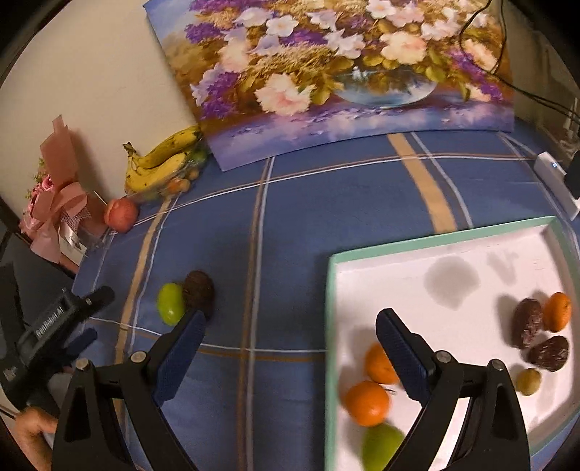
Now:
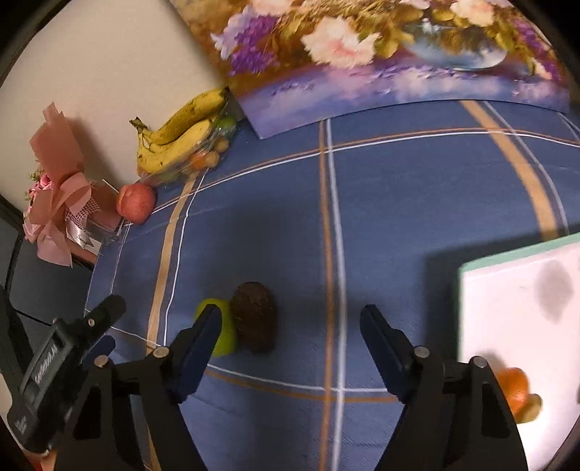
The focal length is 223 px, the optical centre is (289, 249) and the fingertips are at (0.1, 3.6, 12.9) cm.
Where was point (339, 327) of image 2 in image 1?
[253, 304]
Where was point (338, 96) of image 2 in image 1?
[281, 138]
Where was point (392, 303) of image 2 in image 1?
[291, 288]
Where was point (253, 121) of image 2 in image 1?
[217, 157]
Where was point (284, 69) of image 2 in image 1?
[241, 116]
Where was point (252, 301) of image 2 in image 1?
[196, 283]
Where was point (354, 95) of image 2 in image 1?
[293, 137]
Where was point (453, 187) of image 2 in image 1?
[356, 203]
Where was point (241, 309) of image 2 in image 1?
[188, 289]
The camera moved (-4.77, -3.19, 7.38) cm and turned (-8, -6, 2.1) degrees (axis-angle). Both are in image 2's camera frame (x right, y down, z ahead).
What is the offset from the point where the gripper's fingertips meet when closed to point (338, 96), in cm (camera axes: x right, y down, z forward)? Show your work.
In image 1: (281, 138)
Lens distortion: too large to triangulate
Estimated depth ≈ 22.5 cm
Right of the camera ≈ 6.1 cm
Down from the camera ≈ -18.9 cm
Offset = (right, down, depth) − fingertips = (6.1, -18.9, 22.5) − (0.1, 3.6, 12.9) = (6.0, -22.5, 9.6) cm
Would the fingertips close on that exact spot? no
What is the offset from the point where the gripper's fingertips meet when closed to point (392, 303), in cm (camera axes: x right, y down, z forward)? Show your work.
In image 1: (291, 288)
Lens distortion: too large to triangulate
Estimated depth ≈ 14.3 cm
Right of the camera ≈ 7.4 cm
Down from the camera ≈ 3.8 cm
Offset = (right, down, depth) − fingertips = (7.4, 3.8, 14.3) − (0.1, 3.6, 12.9) = (7.3, 0.2, 1.4) cm
Would the fingertips close on that exact spot? no
